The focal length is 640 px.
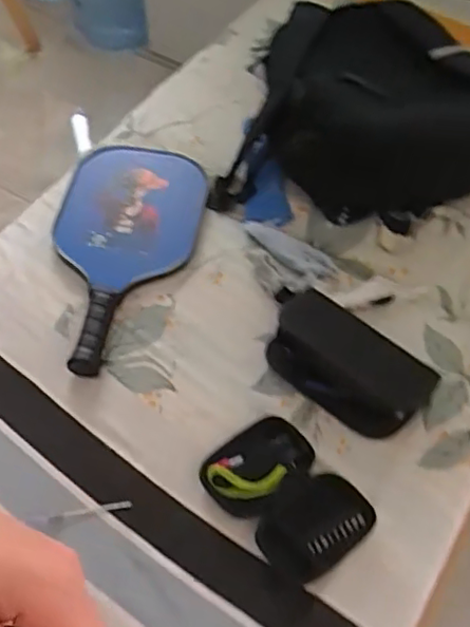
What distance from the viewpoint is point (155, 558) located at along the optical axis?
65.5 cm

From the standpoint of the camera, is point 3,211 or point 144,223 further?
point 3,211

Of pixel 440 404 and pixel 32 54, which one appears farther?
pixel 32 54

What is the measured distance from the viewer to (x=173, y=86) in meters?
1.159

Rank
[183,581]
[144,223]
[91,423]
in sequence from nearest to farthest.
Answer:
1. [183,581]
2. [91,423]
3. [144,223]

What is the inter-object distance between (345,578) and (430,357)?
12.44 inches

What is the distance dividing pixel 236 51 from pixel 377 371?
0.758 metres

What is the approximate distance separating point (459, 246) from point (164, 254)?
423 millimetres

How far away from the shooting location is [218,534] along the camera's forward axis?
671 millimetres

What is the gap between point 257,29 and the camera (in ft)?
4.124

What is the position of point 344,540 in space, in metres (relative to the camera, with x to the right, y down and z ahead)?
(0.117, 0.243, 0.656)

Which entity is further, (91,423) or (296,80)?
(296,80)

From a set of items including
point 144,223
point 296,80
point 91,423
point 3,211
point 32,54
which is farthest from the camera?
point 32,54

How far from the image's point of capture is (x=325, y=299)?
808 mm

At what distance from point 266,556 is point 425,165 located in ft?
2.045

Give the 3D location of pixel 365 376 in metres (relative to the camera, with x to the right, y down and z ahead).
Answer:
(0.151, 0.074, 0.732)

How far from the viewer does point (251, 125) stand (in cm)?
103.8

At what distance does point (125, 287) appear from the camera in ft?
2.825

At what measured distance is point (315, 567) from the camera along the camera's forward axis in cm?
64.1

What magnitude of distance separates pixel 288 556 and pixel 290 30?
35.64 inches

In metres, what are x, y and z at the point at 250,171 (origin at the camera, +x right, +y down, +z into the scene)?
(0.025, -0.208, 1.010)

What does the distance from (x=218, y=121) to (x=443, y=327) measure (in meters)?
0.492

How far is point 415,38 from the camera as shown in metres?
1.057
